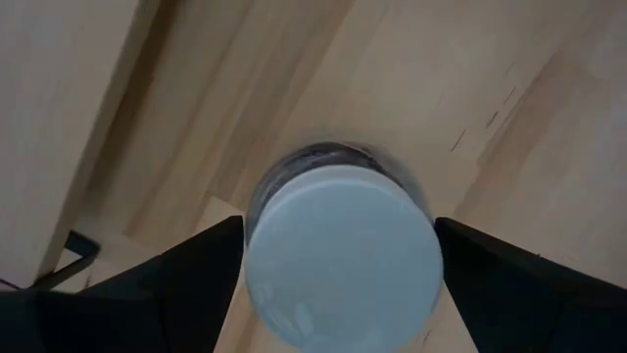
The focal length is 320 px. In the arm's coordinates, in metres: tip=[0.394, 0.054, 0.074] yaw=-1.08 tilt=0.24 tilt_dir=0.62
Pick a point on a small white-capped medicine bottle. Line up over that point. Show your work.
Small white-capped medicine bottle: at (337, 257)
Spot straight below the gripper: (344, 234)
Gap right in the image: about -0.004 m
Gap up in the image: about 0.002 m
Image right, in the arm's axes = (cos(yaw), sin(yaw)) = (cos(-1.08), sin(-1.08)) = (0.471, -0.882)
Image up, in the arm's axes = (-sin(yaw), cos(yaw)) = (0.882, 0.471)
Move = gap right * image right + gap up * image up = -0.004 * (0.471, -0.882) + 0.002 * (0.882, 0.471) = (0.000, 0.004) m
Goal = tip + move = (0.394, 0.054) + (0.000, 0.004) = (0.394, 0.058) m
Length of the move = sqrt(0.000^2 + 0.004^2) = 0.004 m
Lined up before the move (within 0.02 m)? 0.004 < 0.02, so yes
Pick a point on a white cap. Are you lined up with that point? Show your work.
White cap: at (257, 265)
Spot straight below the gripper: (344, 234)
Gap right in the image: about -0.025 m
Gap up in the image: about 0.001 m
Image right, in the arm's axes = (cos(yaw), sin(yaw)) = (cos(-1.08), sin(-1.08)) = (0.471, -0.882)
Image up, in the arm's axes = (-sin(yaw), cos(yaw)) = (0.882, 0.471)
Move = gap right * image right + gap up * image up = -0.025 * (0.471, -0.882) + 0.001 * (0.882, 0.471) = (-0.011, 0.023) m
Goal = tip + move = (0.394, 0.054) + (-0.011, 0.023) = (0.383, 0.077) m
Length of the move = sqrt((-0.011)^2 + 0.023^2) = 0.025 m
Lined up (within 0.02 m)? 0.025 >= 0.02, so no
